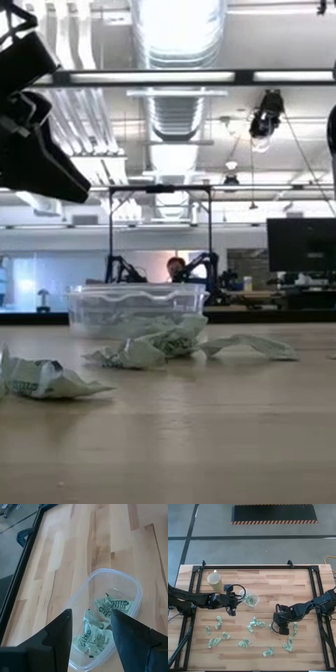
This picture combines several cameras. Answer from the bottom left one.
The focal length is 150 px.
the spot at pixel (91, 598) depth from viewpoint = 11.2 inches
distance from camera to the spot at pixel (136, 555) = 11.1 inches
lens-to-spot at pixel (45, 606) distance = 13.2 inches
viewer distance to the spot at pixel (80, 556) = 14.0 inches
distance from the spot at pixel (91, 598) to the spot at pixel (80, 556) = 4.7 inches
